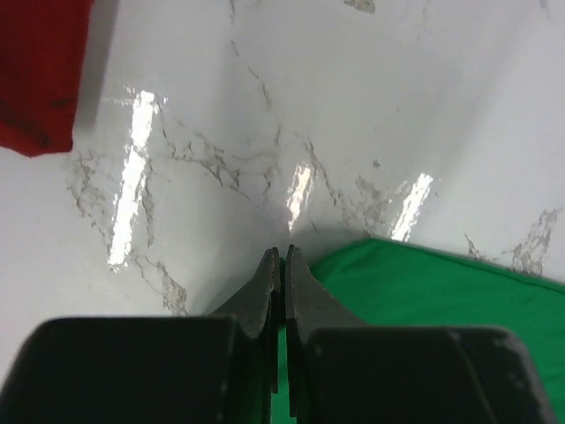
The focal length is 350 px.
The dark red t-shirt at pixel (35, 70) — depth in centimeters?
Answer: 9.6 centimeters
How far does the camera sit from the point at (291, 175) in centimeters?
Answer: 14.5 centimeters
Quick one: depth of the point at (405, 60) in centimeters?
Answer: 13.5 centimeters
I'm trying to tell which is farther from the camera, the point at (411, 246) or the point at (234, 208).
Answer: the point at (411, 246)
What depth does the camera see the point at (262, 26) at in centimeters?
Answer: 12.1 centimeters
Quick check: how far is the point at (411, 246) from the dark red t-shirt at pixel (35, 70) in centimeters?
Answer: 16.3 centimeters
